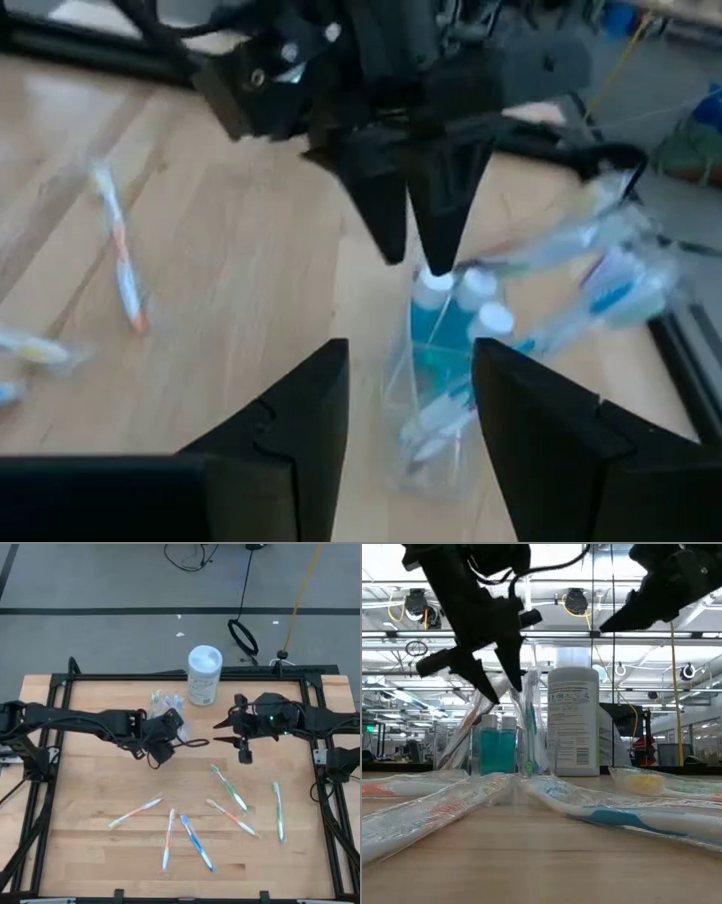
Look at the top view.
With respect to the fingers, the cup at (451, 362) is located on the right.
In the camera picture, the jaws need to travel toward the cup at (451, 362) by going down.
The distance between the lens and the cup at (451, 362) is 0.304m.
